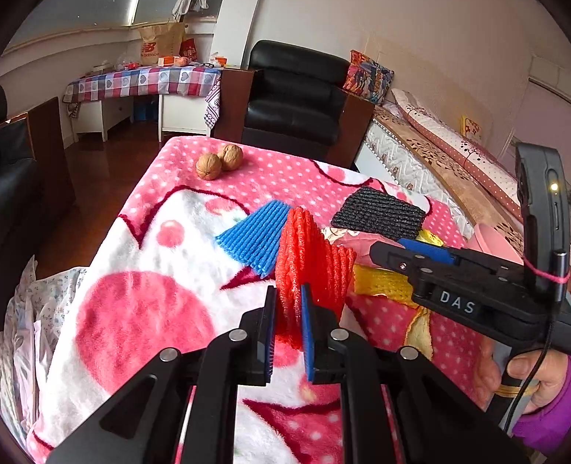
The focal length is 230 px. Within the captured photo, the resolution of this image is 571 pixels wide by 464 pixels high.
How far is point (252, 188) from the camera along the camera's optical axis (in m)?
0.275

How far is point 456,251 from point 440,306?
97mm

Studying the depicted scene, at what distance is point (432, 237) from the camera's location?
25.4cm

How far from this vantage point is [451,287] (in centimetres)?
8.8

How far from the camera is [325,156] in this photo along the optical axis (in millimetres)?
1368

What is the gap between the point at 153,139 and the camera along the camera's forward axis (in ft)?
4.338

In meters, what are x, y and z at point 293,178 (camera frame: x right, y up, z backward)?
(0.012, 0.075, -0.314)

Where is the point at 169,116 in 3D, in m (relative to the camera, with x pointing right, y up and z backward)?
(-0.751, 0.752, -1.199)

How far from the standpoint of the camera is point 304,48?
1.334 m

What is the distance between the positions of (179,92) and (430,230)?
1.414 meters

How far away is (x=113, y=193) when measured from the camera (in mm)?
894

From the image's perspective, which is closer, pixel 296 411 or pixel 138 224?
pixel 296 411

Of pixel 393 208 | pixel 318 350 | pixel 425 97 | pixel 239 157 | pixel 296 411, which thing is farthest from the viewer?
pixel 425 97

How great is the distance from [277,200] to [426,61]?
7.184ft

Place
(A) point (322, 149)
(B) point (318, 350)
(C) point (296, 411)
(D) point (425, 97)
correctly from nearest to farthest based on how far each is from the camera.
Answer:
(B) point (318, 350) < (C) point (296, 411) < (A) point (322, 149) < (D) point (425, 97)

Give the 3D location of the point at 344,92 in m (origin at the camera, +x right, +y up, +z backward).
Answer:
(0.360, 0.853, -1.167)

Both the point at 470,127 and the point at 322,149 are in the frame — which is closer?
the point at 322,149

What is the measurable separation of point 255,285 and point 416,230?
0.189 meters

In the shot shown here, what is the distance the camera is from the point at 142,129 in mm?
1415

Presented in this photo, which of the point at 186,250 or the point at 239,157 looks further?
the point at 239,157

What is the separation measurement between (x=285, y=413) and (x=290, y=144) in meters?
1.354

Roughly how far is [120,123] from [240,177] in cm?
196.5

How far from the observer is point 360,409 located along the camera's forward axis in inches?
1.72
